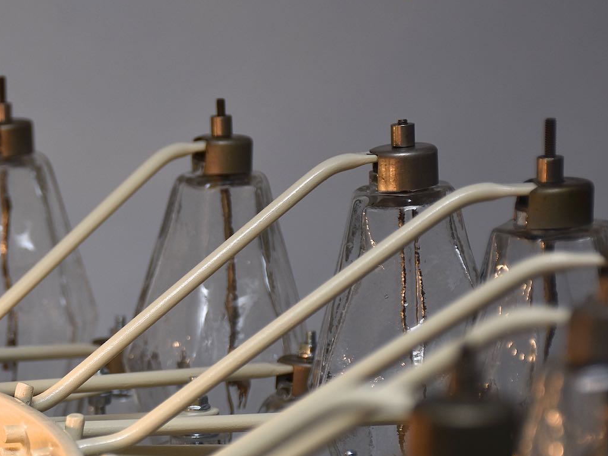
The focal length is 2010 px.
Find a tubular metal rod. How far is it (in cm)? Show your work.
Pixel: (303, 312)
Edge pixels: (92, 453), (530, 184)
Size in the image = sqrt((530 - 92)^2 + (453 - 184)^2) = 514 px
Real size: about 18.8 cm
Distance from the camera = focal length * real size / size in the image = 2010 * 18.8 / 514 = 73.5 cm
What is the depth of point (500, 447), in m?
0.454
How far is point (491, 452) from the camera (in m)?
0.454
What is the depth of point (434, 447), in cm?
45.6
